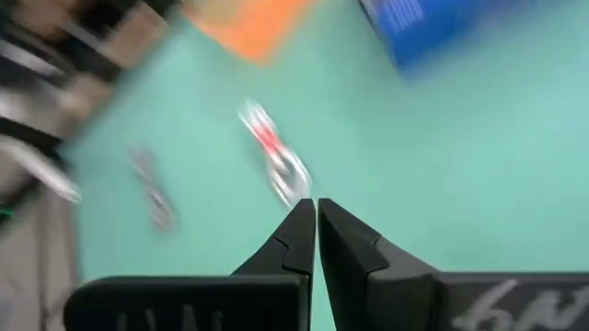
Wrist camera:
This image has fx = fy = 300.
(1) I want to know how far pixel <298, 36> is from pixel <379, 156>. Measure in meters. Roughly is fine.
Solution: 0.20 m
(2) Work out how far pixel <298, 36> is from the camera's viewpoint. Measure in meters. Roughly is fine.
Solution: 0.38 m
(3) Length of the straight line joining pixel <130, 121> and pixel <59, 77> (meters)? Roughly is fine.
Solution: 0.14 m
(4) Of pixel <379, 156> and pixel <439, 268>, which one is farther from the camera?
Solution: pixel <379, 156>
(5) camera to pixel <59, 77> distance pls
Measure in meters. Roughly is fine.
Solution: 0.51 m
